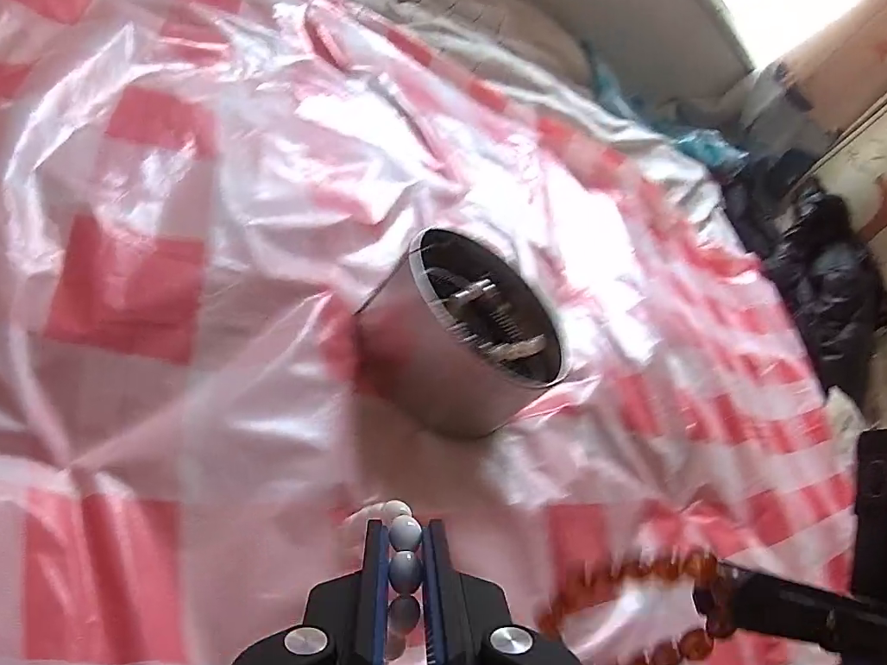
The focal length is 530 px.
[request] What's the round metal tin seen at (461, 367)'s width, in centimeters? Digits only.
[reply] 8.8
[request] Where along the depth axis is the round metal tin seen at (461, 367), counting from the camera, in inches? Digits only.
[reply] 8.8
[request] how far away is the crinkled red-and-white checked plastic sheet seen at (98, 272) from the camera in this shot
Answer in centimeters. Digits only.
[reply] 17.1
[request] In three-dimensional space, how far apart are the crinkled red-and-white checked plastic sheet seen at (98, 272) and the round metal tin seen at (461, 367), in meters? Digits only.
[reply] 0.151
